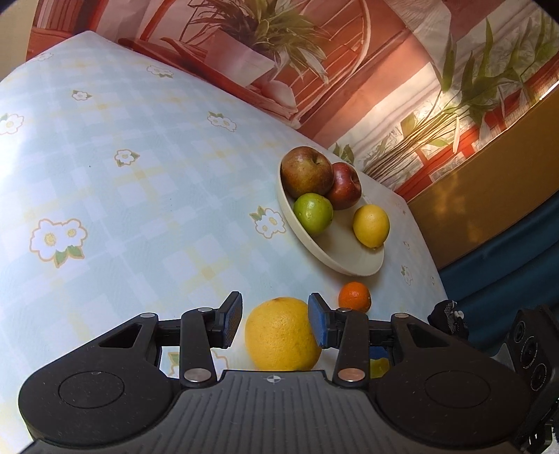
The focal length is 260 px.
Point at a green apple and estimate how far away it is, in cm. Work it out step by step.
Position in the image: (313, 210)
Opposite edges: (303, 195), (325, 228)
Apparent span = √((325 - 303)² + (228 - 195)²) = 40 px
Real span ≈ 4.3 cm
Distance from the camera = focal length × real span / apparent span = 260 × 4.3 / 40 = 27.9 cm
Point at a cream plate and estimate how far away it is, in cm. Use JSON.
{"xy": [336, 246], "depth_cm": 32.8}
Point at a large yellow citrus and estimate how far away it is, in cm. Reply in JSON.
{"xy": [371, 222], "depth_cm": 34.2}
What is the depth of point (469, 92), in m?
0.47
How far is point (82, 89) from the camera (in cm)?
20.5
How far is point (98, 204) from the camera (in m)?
0.17
